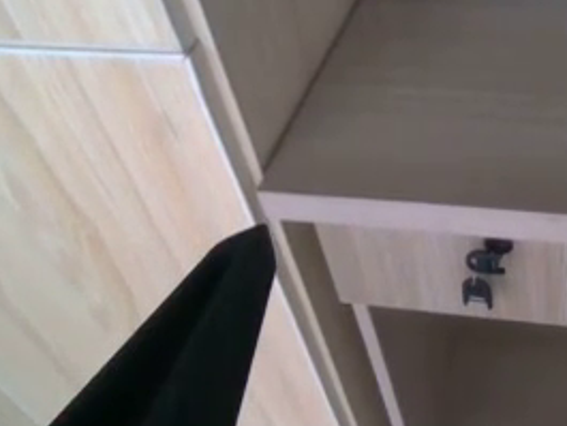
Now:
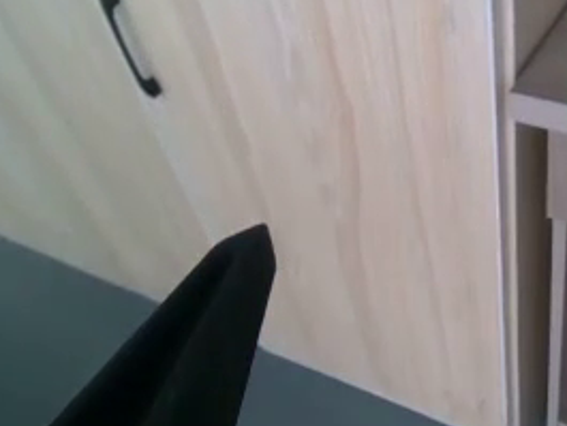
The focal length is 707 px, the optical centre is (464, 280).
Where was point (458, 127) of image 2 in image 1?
[217, 231]
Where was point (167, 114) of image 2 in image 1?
out of view
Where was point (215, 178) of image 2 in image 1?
out of view
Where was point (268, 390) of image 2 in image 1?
out of view
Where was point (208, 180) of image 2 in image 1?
out of view
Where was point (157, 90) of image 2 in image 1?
out of view
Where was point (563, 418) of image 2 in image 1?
out of view
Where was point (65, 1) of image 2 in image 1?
out of view
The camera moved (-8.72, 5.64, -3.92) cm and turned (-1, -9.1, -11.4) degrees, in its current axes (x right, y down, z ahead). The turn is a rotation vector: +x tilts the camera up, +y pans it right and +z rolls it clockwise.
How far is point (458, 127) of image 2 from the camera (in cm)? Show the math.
In image 1: (217, 231)
Lens distortion: small
With the camera's turn undone = (217, 231) rotated by (1, 9.1, 11.4) degrees = (351, 186)
Parallax in x = 351 - 458 = -107 px
Pixels from centre = 351 - 464 = -113 px
Depth = (focal length * move right - pixels from centre * move ahead) / parallax = (707 * (-8.72) - (-113) * (-3.92)) / (-107) = (-6165.04 - 442.96) / (-107) = -6608 / (-107) = 61.8 cm
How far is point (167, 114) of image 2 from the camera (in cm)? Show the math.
In image 1: out of view, so can't triangulate
Estimated depth ~ 78.0 cm
